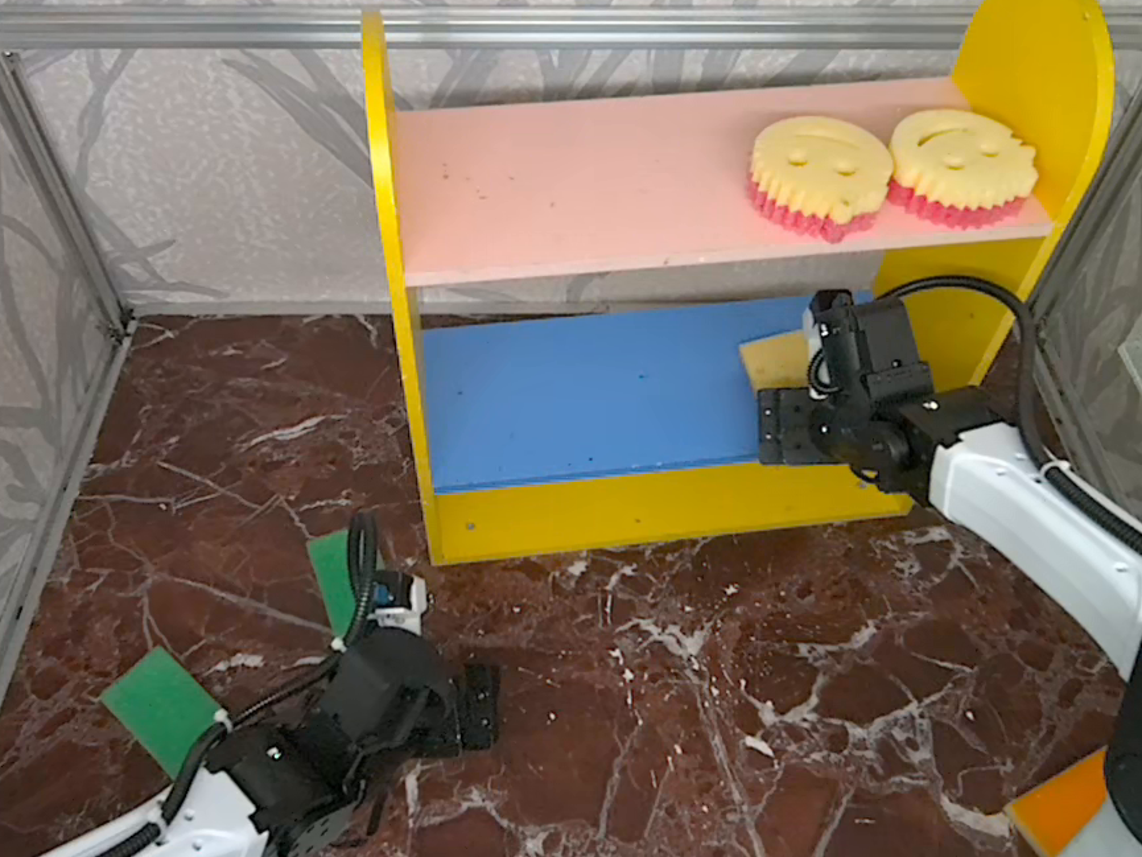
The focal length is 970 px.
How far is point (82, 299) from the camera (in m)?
1.208
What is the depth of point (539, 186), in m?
0.757
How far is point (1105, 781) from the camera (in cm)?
51.3
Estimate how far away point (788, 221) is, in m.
0.718
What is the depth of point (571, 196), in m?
0.749
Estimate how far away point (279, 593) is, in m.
0.988
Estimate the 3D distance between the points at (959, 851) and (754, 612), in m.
0.265
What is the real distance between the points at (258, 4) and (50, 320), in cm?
45.8
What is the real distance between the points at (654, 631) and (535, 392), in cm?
26.3
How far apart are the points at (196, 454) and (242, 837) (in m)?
0.612
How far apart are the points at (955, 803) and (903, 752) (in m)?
0.057
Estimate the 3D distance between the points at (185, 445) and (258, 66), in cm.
42.5
